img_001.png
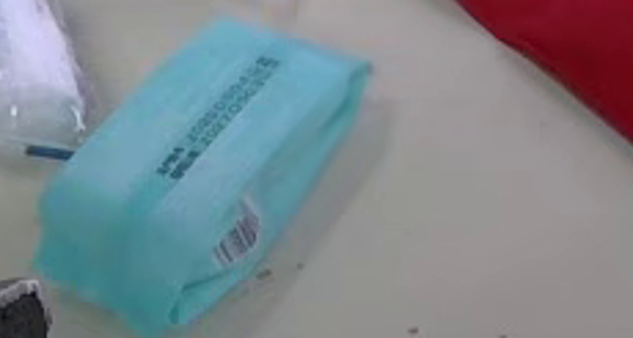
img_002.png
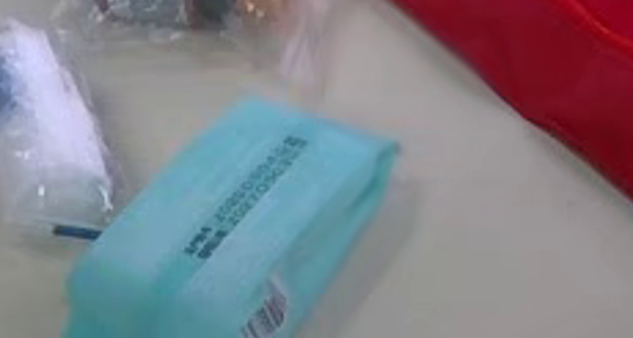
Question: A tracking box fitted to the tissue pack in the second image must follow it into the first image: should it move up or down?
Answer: up

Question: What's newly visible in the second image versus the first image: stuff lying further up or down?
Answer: up

